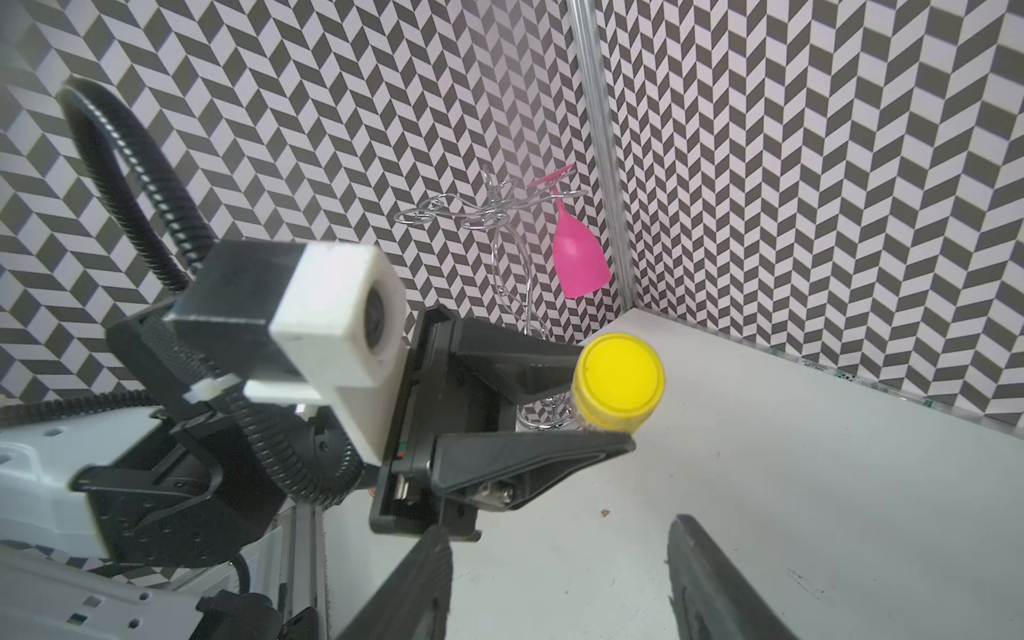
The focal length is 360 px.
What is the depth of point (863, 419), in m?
0.46
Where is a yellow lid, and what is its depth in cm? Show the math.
Location: (620, 374)
Endpoints: (575, 376), (663, 376)
Apparent span = 663 - 575 = 88 px
Real span ≈ 3.3 cm
Depth = focal length · real span / apparent span = 360 · 3.3 / 88 = 13.5 cm
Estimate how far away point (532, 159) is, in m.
0.67
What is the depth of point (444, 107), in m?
0.57
